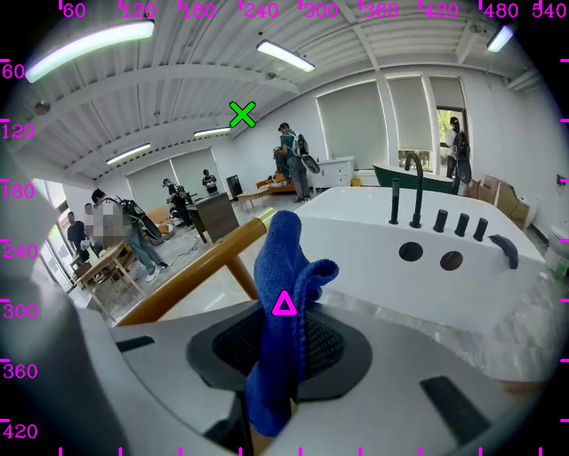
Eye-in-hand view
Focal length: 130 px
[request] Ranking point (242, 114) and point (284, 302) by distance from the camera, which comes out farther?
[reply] point (242, 114)
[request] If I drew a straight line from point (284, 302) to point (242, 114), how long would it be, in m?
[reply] ~5.19 metres
